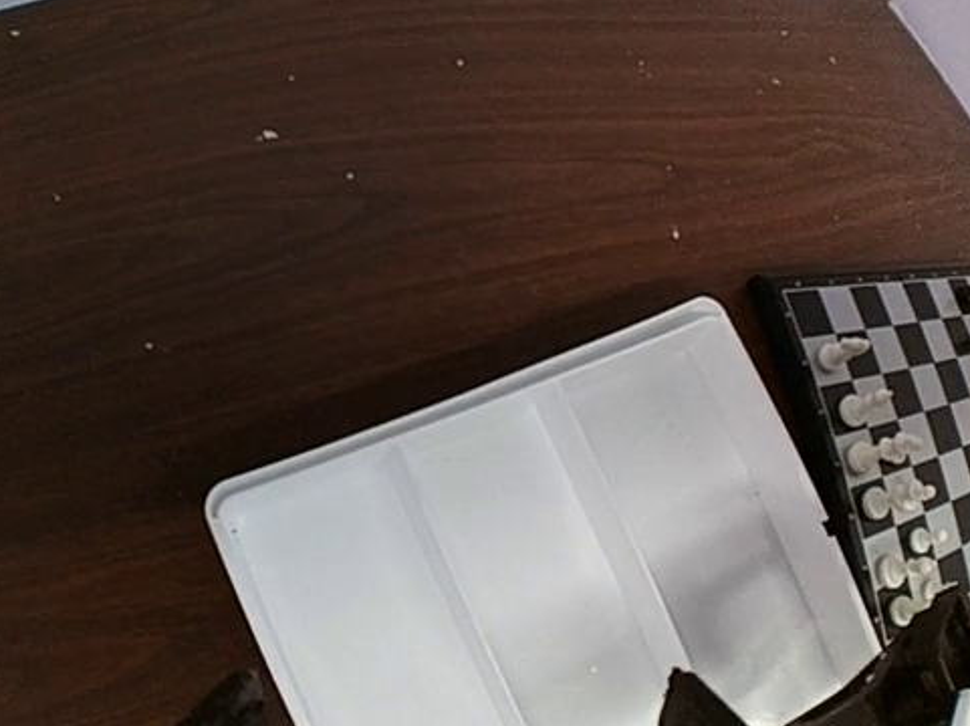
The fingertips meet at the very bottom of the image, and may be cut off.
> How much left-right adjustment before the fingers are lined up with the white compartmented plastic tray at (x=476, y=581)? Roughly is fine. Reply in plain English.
For the white compartmented plastic tray at (x=476, y=581): 5 mm to the right.
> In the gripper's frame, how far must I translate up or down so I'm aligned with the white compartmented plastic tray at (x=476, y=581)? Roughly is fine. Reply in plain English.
The up/down move of the end effector in its own frame that lines it up with the white compartmented plastic tray at (x=476, y=581) is 128 mm down.
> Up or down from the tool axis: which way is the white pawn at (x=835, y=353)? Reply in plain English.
In gripper coordinates, the vertical direction toward the white pawn at (x=835, y=353) is down.
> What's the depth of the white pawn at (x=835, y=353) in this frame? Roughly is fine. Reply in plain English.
Somewhere near 371 mm.
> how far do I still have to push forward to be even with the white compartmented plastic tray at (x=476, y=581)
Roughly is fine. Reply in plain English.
That'd be 166 mm.
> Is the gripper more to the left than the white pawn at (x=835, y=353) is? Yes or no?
yes
